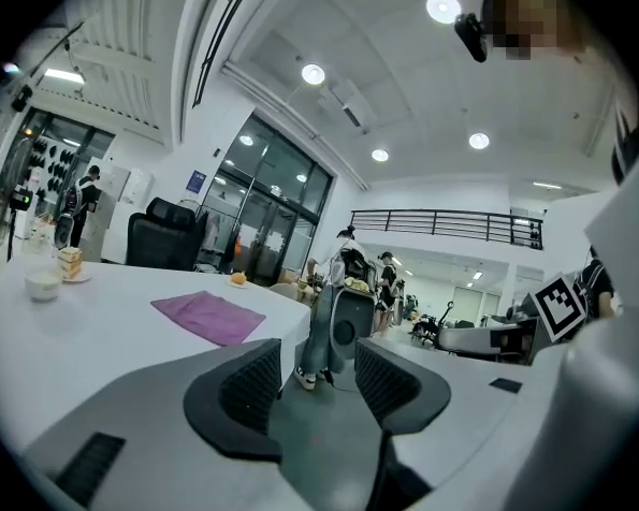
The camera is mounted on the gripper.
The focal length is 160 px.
[INFO] the towel located at (209, 317) depth: 42 cm
[INFO] point (277, 279) depth: 489 cm
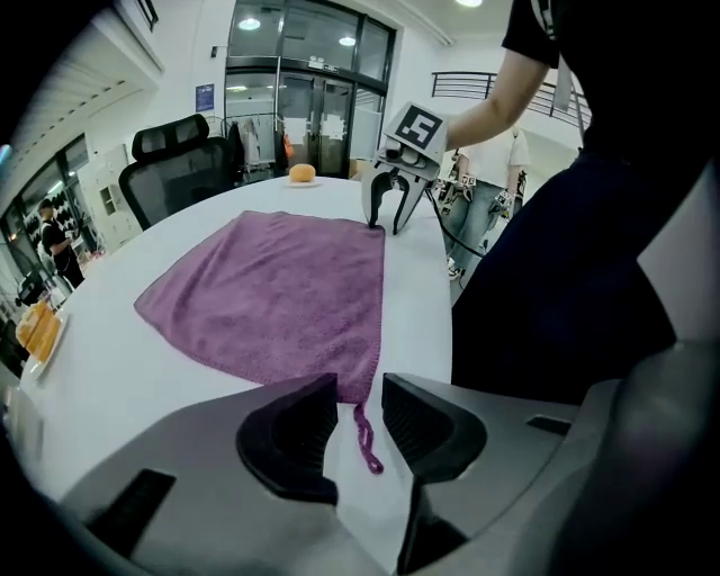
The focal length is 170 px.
[INFO] point (417, 266) depth: 22 cm
[INFO] the towel located at (270, 293) depth: 16 cm
